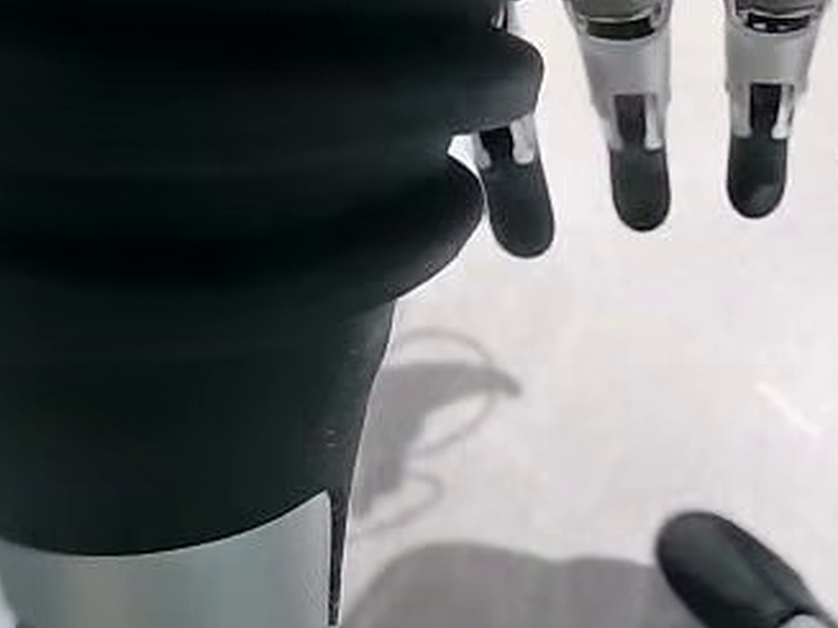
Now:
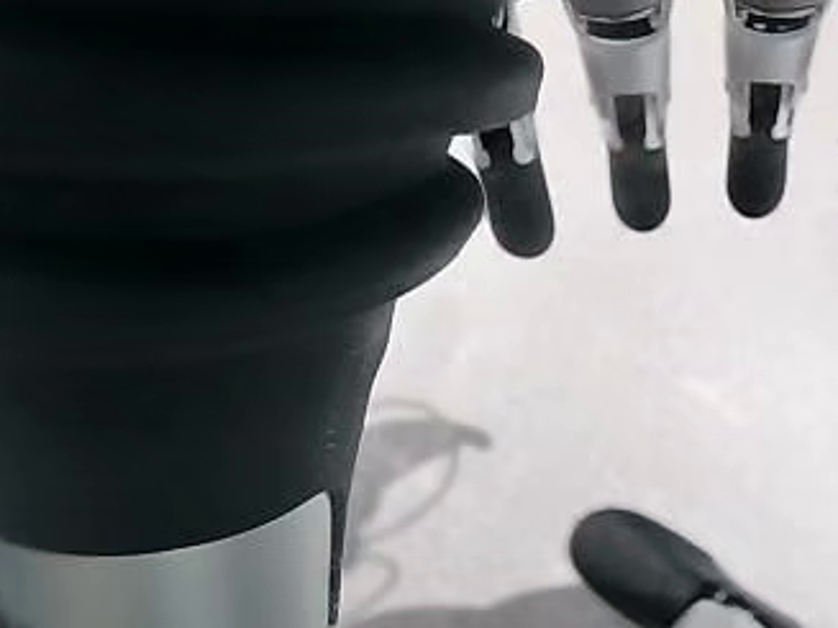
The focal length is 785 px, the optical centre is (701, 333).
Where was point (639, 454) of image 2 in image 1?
[739, 458]
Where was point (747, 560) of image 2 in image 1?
out of view
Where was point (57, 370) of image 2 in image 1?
on the gripper
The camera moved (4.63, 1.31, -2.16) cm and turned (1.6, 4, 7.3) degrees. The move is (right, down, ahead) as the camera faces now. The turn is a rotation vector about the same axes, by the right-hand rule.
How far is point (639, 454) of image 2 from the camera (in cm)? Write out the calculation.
Same point in image 1: (739, 458)
Lens distortion: small
Without the rotation = (739, 458) rotated by (-1.6, -4, -7.3) degrees = (701, 478)
Shift in x = 701 - 639 = 62 px
Pixels from centre = 701 - 701 = 0 px
Depth = (focal length * move right - pixels from centre * move ahead) / shift = (785 * 4.63 - 0 * (-2.16)) / 62 = (3634.55 - 0) / 62 = 3634.55 / 62 = 58.6 cm
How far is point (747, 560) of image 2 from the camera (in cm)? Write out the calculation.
Same point in image 1: out of view, so can't triangulate
Estimated depth: about 56.2 cm
